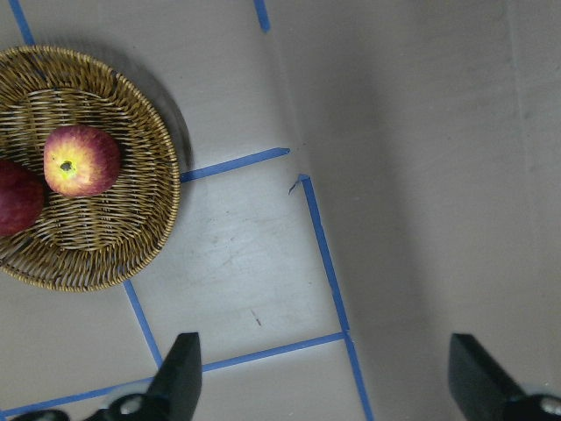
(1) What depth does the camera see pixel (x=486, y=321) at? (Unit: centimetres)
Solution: Roughly 49.2cm.
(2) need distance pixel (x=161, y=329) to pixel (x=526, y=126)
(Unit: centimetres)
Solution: It comes to 47.8cm.
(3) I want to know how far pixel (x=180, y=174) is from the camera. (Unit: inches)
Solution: 17.8in or so.
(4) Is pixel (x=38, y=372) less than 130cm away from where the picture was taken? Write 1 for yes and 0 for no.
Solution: 1
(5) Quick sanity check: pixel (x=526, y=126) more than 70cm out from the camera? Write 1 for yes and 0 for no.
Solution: 0
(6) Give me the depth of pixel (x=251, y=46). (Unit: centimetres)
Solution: Around 41.6cm.
